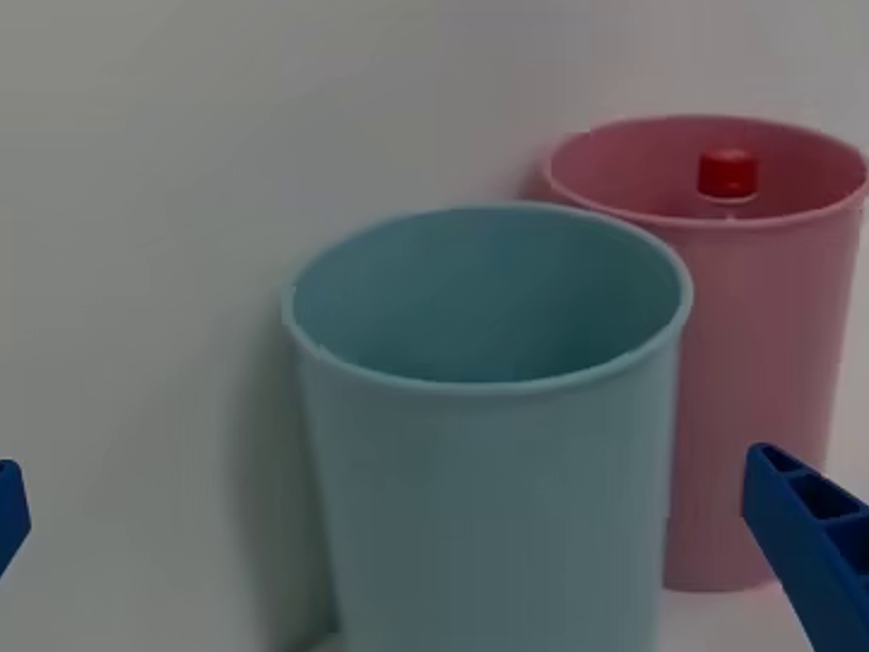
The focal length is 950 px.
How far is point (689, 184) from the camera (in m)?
0.569
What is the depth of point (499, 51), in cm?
49.8
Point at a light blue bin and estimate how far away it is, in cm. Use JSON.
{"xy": [489, 501], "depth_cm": 34.1}
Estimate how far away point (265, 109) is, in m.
0.407
